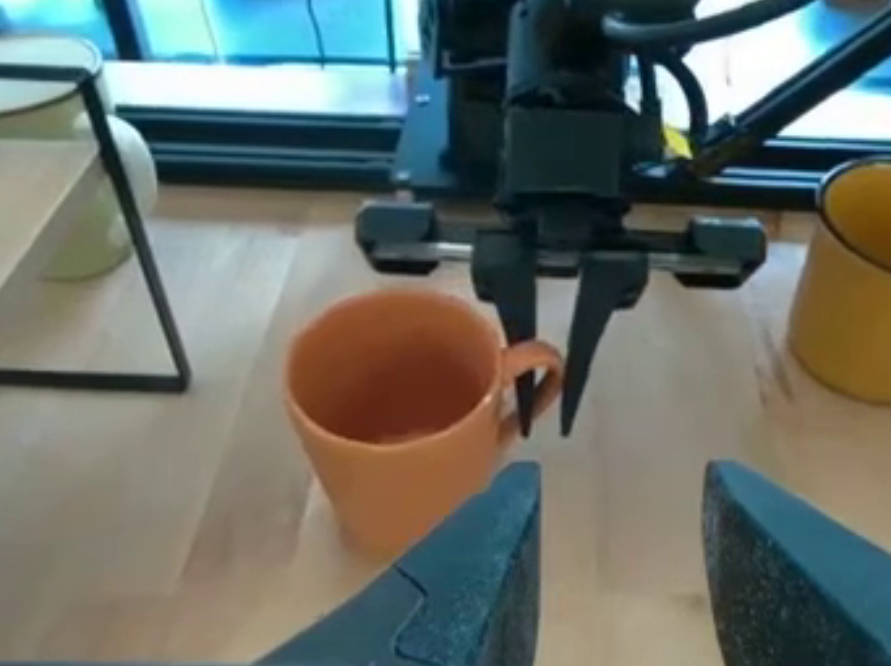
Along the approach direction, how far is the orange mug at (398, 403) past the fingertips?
About 11.0 inches
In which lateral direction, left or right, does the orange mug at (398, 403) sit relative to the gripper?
Left
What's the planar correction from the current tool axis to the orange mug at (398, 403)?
3.2 inches left, 4.4 inches down
